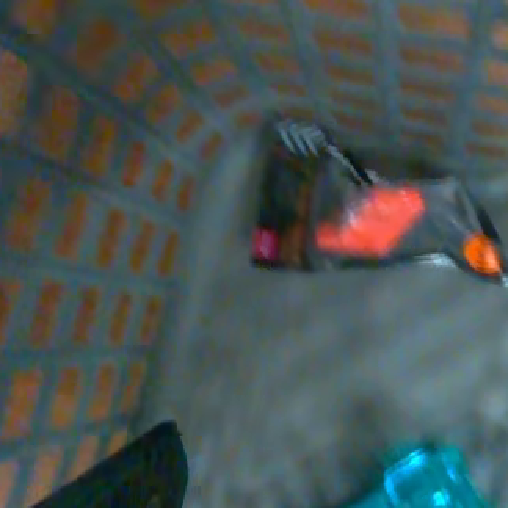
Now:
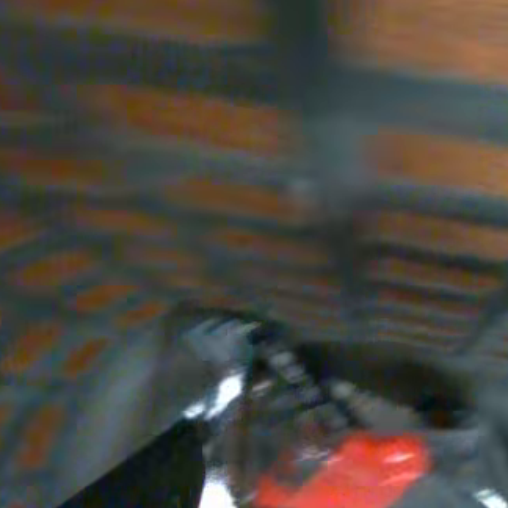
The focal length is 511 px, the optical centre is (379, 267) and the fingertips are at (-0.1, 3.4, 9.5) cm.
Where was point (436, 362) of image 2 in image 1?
[435, 162]
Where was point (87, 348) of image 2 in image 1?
[213, 140]
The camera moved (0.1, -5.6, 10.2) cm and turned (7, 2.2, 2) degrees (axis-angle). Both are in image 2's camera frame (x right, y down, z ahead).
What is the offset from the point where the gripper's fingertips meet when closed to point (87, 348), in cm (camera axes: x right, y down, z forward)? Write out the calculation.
In image 1: (213, 140)
Lens distortion: small
With the camera's turn undone = (213, 140) rotated by (-7, -2.2, -2) degrees = (192, 210)
Parallax in y = 210 − 348 = -138 px
Pixels from centre = 210 − 267 = -57 px
Depth = (focal length × move down − pixels from centre × move ahead) / parallax = (511 × (-5.6) − (-57) × 10.2) / (-138) = (-2861.6 − (-581.4)) / (-138) = -2280.2 / (-138) = 16.5 cm
Right of the camera = (x − centre x) × depth / focal length = (87 − 379) × 16.5 / 511 = -9.4 cm
Down from the camera = (y − centre y) × depth / focal length = (348 − 267) × 16.5 / 511 = 2.6 cm
Offset = (right, down, depth) − fingertips = (-9.4, 2.6, 16.5) − (-0.1, 3.4, 9.5) = (-9.3, -0.8, 7.0) cm
Between the fingers? no
